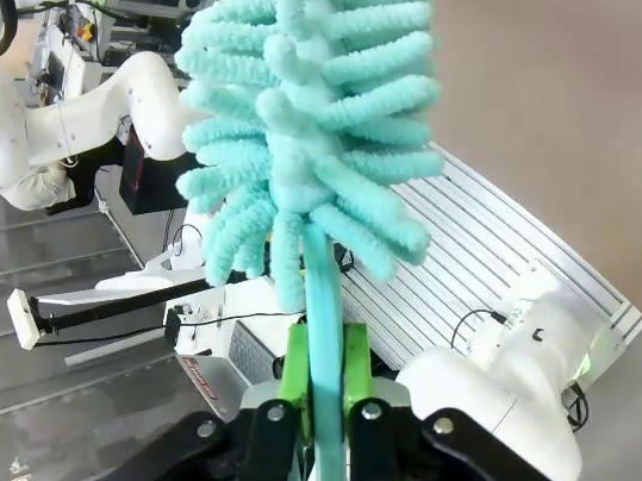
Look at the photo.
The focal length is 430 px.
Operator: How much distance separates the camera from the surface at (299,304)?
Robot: 11.4 centimetres
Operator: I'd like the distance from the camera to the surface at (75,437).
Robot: 240.1 centimetres
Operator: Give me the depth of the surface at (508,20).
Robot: 52.5 centimetres
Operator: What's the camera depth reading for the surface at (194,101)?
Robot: 10.6 centimetres
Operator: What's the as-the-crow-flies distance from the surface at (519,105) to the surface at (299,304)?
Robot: 55.4 centimetres
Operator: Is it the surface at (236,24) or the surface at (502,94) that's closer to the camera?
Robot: The surface at (236,24)
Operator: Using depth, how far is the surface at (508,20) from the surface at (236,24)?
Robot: 58.2 centimetres
